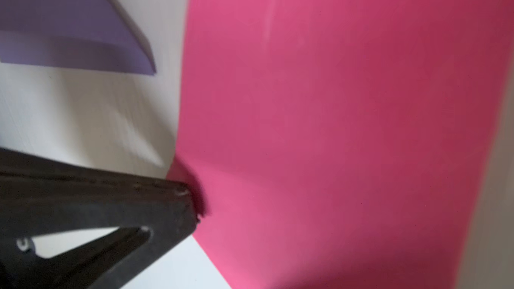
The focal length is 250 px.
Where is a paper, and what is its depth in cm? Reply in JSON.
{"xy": [349, 115], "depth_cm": 5.5}
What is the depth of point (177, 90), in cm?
7.9
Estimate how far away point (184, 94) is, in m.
0.08
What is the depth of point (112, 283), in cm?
8.9
